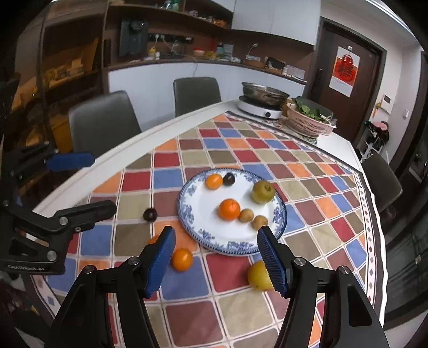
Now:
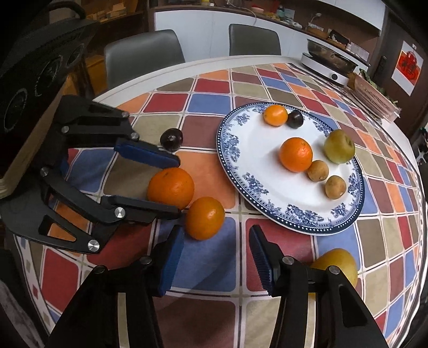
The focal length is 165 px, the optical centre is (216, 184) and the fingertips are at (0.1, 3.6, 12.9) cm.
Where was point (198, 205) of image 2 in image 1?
[177, 253]
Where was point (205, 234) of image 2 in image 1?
[183, 268]
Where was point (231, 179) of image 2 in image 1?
[192, 235]
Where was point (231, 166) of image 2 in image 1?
[190, 227]
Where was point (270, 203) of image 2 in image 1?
[217, 243]
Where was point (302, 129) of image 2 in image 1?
[235, 184]
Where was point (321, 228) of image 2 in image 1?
[251, 250]
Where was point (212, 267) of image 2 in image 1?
[192, 284]
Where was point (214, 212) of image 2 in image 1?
[186, 255]
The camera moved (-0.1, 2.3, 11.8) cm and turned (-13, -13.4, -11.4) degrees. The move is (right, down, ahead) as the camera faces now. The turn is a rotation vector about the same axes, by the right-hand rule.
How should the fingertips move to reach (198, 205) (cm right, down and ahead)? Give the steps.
In image 1: (177, 253)
Lens distortion: too large to triangulate
Depth ≈ 12.5 cm
Right of the camera = (x - centre x) * depth / focal length = (198 - 216) * 12.5 / 165 = -1.4 cm
Down from the camera = (y - centre y) * depth / focal length = (205 - 184) * 12.5 / 165 = 1.6 cm
From the fingertips = (right, down, depth) - fingertips = (-1.4, 1.6, 12.5) - (0.1, 3.6, 12.9) = (-1.5, -2.0, -0.4) cm
Between the fingers? no
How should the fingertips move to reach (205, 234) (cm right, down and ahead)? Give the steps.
In image 1: (183, 268)
Lens distortion: too large to triangulate
Depth ≈ 12.1 cm
Right of the camera ≈ -0.9 cm
Down from the camera ≈ 3.8 cm
From the fingertips = (right, down, depth) - fingertips = (-0.9, 3.8, 12.1) - (0.1, 3.6, 12.9) = (-1.0, 0.2, -0.8) cm
Between the fingers? yes
